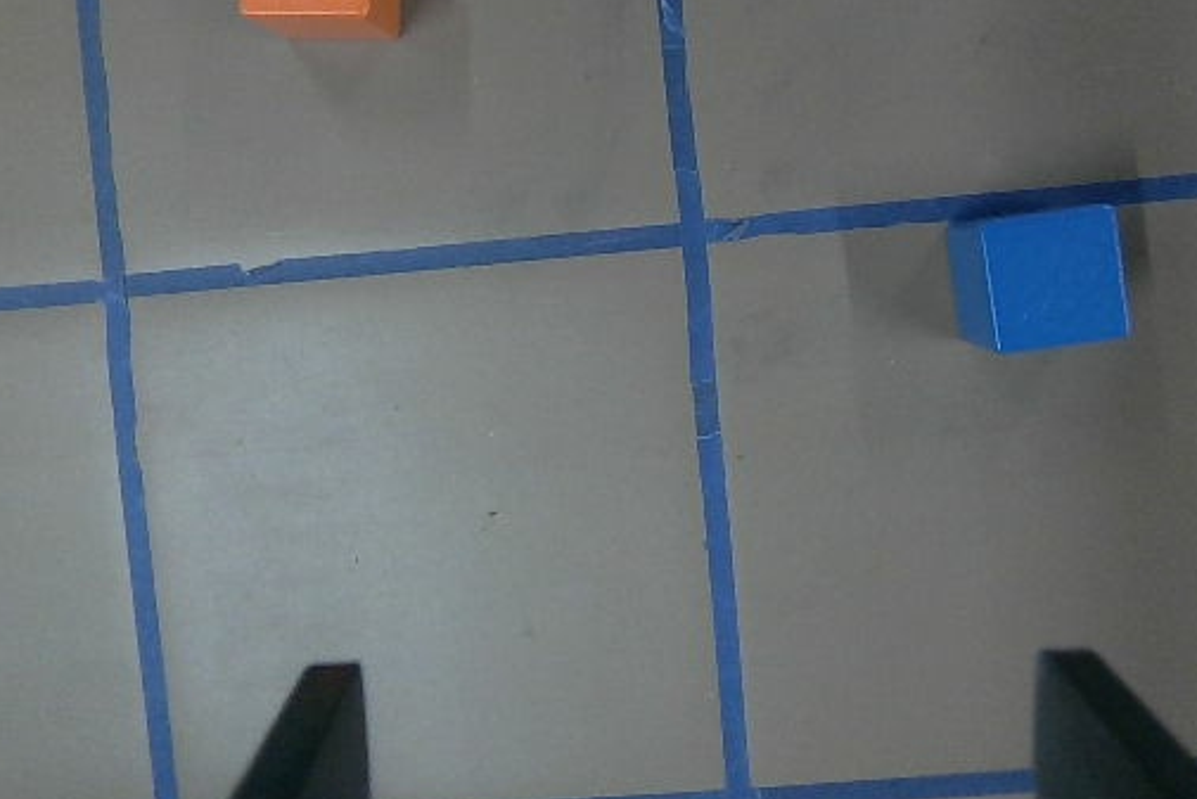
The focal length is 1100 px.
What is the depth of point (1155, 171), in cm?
44.4
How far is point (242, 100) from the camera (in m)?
0.46
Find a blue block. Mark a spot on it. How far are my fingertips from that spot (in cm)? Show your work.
Where the fingertips would meet: pixel (692, 681), depth ≈ 16.0 cm
Blue block: pixel (1041, 285), depth ≈ 40.0 cm
Forward = object depth − fingertip depth = 40.0 − 16.0 = 24.0 cm
Right of the fingertips ≈ 14.4 cm
Down from the fingertips ≈ -5.7 cm
Total distance = √(forward² + right² + down²) = √(24.0² + 14.4² + (-5.7)²) = 28.6 cm
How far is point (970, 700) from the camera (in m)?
0.46
